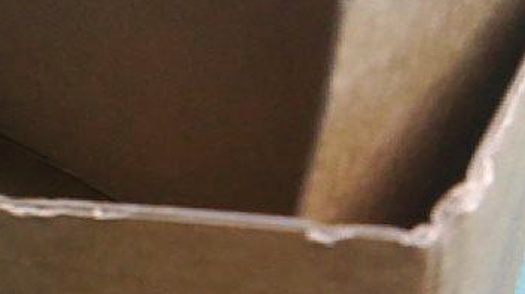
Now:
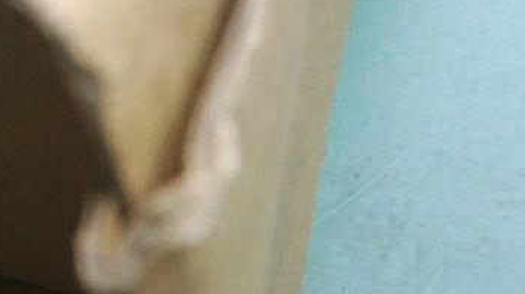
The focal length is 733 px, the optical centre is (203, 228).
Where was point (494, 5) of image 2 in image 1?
out of view
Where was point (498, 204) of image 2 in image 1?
out of view
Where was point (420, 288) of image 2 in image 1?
out of view
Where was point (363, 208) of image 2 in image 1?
out of view
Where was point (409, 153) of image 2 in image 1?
out of view
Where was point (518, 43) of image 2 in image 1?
out of view
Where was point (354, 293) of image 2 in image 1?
out of view
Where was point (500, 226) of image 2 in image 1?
out of view
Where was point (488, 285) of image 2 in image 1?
out of view
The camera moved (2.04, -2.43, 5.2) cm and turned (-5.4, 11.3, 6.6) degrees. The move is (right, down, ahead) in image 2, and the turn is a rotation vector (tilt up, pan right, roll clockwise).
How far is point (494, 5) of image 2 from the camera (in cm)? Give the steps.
Match in image 1: out of view, so can't triangulate
Depth by eye ≈ 34.5 cm
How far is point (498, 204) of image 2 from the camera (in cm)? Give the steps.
Match in image 1: out of view, so can't triangulate
Depth by eye ≈ 27.4 cm
